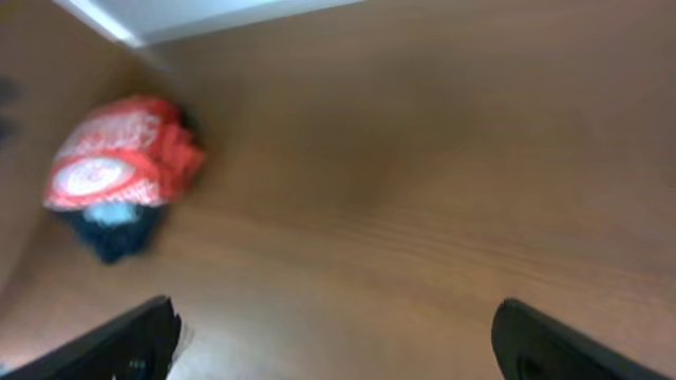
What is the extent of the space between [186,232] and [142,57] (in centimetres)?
64.8

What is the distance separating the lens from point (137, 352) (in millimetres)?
77

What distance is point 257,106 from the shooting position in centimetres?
61.3

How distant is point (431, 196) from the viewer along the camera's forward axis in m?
0.394

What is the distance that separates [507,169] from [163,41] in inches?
36.64

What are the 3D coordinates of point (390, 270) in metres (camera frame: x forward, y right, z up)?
(0.381, 0.061, -0.091)

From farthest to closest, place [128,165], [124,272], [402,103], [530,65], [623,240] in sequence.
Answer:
[124,272], [128,165], [402,103], [530,65], [623,240]

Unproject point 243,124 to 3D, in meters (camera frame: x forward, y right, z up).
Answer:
(0.609, -0.163, 0.115)

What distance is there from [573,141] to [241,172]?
0.451 meters

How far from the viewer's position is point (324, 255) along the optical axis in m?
0.427

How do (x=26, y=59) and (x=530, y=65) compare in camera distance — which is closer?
(x=530, y=65)

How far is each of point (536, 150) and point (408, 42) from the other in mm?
252

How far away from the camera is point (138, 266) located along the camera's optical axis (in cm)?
58.4

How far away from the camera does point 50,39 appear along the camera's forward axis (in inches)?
31.74

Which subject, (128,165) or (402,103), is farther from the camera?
(128,165)

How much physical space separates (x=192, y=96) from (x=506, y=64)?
1.980 ft

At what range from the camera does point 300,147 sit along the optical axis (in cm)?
52.2

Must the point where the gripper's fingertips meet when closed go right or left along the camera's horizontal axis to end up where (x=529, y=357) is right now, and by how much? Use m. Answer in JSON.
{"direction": "right", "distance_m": 0.046}

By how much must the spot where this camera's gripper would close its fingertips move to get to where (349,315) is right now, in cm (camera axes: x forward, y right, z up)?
(28.7, 1.6, -10.6)

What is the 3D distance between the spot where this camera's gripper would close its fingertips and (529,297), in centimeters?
28.7

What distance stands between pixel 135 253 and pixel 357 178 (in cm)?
43.2

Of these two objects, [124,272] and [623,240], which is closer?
[623,240]

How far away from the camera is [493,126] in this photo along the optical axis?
0.393m

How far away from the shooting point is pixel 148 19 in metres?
0.847

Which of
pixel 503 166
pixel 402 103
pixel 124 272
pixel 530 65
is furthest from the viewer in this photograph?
pixel 124 272

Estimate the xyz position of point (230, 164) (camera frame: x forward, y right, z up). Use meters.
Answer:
(0.581, -0.177, 0.042)

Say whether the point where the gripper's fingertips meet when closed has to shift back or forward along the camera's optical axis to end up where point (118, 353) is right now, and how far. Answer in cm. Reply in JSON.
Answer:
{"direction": "back", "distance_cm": 2.5}
